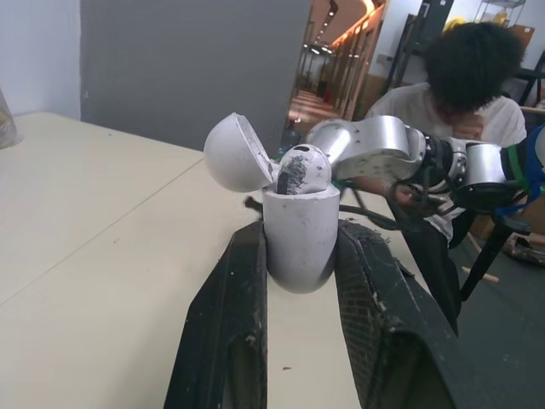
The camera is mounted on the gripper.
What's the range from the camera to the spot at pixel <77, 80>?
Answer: 0.821 metres
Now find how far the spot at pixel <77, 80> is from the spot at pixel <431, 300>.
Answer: 0.978 metres
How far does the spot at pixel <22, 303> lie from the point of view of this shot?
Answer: 0.253 metres
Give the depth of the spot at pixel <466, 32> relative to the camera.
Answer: 0.827 metres
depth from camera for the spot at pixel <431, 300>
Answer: 0.064 metres
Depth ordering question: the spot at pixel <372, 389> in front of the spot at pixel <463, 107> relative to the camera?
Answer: Yes
